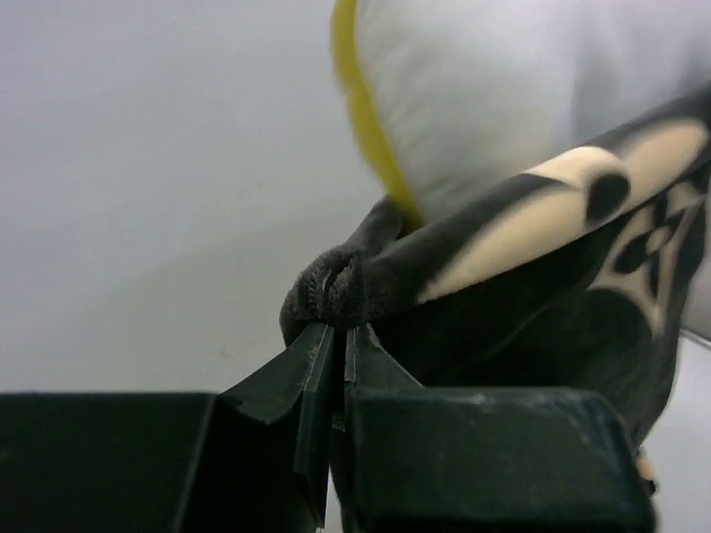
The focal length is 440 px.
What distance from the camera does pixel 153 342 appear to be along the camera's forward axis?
0.569m

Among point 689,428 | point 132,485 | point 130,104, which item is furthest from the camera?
point 689,428

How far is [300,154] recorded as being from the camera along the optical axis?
0.599m

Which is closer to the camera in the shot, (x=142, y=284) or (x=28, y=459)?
(x=28, y=459)

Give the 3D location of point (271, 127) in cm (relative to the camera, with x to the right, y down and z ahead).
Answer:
(-10.9, -18.9, 57.3)

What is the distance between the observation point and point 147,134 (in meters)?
0.513

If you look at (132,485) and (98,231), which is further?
(98,231)

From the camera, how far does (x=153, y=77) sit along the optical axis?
0.503m

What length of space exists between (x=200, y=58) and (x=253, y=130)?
10.1 centimetres

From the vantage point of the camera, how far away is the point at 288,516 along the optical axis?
0.064 meters

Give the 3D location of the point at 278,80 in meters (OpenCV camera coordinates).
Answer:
(-0.098, -0.246, 0.562)

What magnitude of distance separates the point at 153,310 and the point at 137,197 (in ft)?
0.477

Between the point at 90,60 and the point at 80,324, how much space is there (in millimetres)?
306

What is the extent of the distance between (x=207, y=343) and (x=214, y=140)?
0.900 ft

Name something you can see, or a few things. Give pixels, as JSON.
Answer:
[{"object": "pillow", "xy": [500, 89]}, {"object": "pillowcase", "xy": [333, 283]}]

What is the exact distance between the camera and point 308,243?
25.24 inches

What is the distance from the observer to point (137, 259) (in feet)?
1.763

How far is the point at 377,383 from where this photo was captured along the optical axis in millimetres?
83
